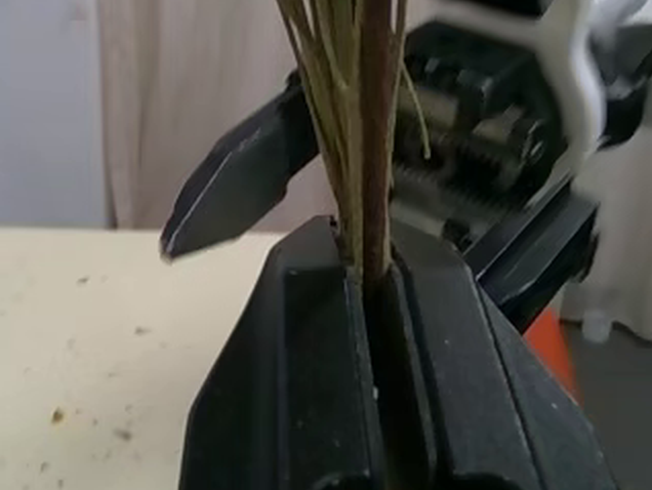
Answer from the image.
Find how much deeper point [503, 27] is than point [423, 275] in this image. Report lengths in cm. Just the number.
14.4
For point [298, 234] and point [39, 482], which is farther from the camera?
point [39, 482]
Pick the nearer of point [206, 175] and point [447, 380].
point [447, 380]
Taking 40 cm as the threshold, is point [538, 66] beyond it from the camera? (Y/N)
N.
